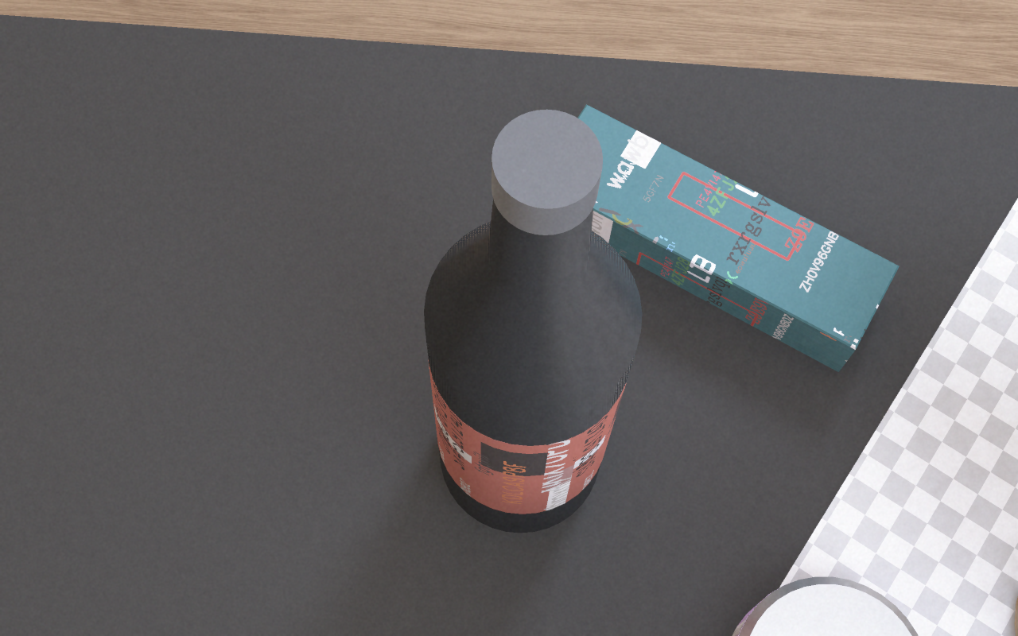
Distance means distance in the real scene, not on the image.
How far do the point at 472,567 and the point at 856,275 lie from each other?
0.227 meters

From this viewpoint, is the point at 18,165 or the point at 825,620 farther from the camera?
the point at 18,165

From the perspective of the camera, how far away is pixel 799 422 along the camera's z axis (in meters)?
0.657

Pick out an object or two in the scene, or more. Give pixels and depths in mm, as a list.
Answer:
- bottle [531, 333]: 433 mm

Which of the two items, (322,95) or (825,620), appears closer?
(825,620)

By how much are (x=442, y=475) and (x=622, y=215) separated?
15.1 cm

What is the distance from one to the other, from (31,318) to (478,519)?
0.792 ft

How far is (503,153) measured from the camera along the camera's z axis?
14.50 inches

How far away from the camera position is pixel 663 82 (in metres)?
0.723

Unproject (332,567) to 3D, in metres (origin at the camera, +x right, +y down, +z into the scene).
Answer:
(-0.081, 0.115, 0.628)

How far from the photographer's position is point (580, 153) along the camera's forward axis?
369mm

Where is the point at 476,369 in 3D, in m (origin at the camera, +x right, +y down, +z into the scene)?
(-0.011, 0.017, 0.453)

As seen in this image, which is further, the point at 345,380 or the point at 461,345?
the point at 345,380

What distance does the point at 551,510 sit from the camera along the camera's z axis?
0.603m

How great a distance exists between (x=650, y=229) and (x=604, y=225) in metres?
0.024

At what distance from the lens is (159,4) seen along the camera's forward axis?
1.665m

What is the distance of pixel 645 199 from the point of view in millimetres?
660

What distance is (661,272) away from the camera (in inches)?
26.65
